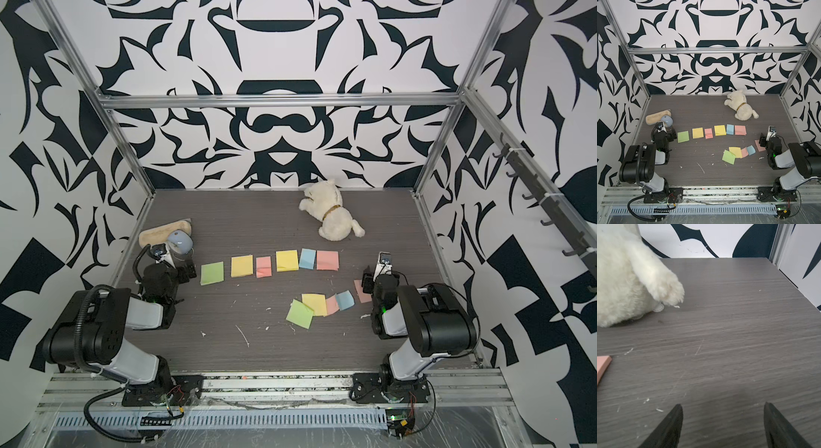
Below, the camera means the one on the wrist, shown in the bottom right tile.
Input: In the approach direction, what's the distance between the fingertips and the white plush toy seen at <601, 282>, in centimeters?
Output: 7.8 cm.
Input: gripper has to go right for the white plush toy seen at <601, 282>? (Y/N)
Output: N.
